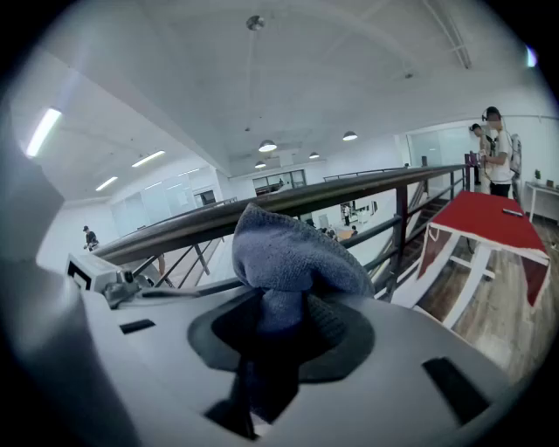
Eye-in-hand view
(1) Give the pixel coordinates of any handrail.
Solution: column 349, row 195
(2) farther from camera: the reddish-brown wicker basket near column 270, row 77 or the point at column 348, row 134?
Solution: Reddish-brown wicker basket not found
